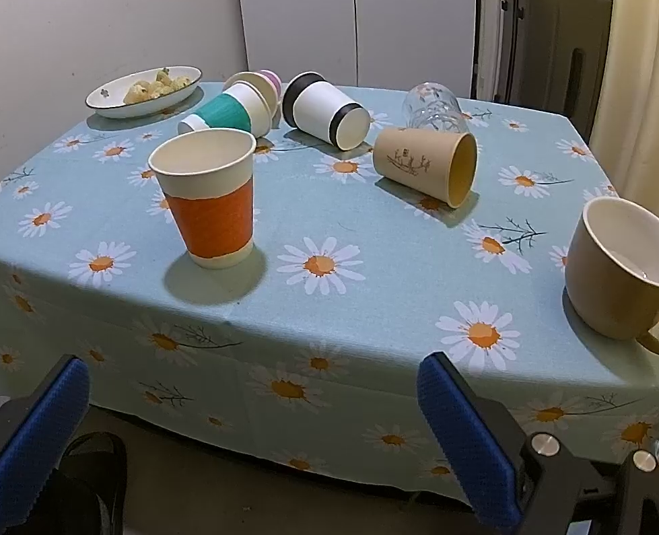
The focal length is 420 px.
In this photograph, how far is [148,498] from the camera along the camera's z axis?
1.750ft

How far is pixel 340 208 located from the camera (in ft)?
1.239

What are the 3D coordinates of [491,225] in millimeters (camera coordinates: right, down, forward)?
(151, -37, 361)

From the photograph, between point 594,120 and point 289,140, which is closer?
point 289,140

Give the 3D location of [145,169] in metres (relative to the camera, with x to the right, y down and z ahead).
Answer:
(-0.212, -0.115, 0.440)

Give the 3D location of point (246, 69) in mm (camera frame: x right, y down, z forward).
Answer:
(-368, -946, 1787)

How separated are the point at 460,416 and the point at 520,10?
4.381ft

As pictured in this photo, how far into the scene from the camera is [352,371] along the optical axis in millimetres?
273

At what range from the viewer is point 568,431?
0.266 m

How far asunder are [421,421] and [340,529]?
353mm

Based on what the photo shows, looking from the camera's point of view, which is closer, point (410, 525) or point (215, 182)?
point (215, 182)

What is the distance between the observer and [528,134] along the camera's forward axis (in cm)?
51.7

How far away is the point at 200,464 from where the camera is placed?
23.30 inches

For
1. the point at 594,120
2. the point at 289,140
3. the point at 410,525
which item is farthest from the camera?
the point at 594,120

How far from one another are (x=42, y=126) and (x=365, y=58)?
1.327 metres

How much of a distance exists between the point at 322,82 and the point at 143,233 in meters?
0.274

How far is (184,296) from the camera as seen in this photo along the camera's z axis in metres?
0.293

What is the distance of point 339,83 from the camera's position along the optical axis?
5.626 feet

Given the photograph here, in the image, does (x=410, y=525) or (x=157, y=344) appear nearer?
(x=157, y=344)

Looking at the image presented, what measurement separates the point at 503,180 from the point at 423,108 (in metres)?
0.117

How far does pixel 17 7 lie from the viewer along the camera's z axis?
0.561m

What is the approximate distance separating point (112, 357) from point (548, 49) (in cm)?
131.6

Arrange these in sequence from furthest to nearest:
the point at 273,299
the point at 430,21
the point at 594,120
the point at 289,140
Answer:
the point at 430,21
the point at 594,120
the point at 289,140
the point at 273,299
